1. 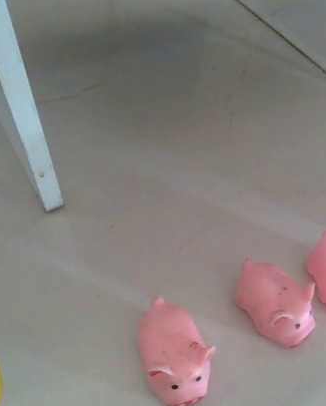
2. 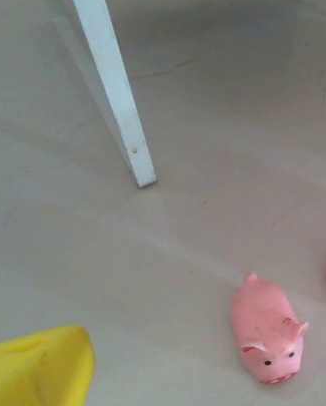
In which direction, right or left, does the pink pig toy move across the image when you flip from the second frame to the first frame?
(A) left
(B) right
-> A
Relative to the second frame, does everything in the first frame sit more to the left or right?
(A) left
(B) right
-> A
